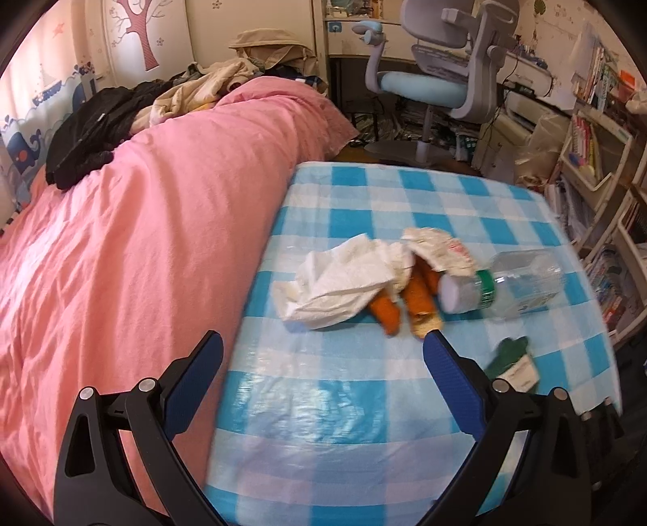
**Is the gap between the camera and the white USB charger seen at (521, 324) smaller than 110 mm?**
I don't see any white USB charger in this image.

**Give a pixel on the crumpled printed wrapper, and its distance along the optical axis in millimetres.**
(440, 250), 208 mm

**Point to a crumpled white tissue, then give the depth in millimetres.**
(343, 278), 225 mm

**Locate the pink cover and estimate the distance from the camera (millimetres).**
(141, 243), 233 mm

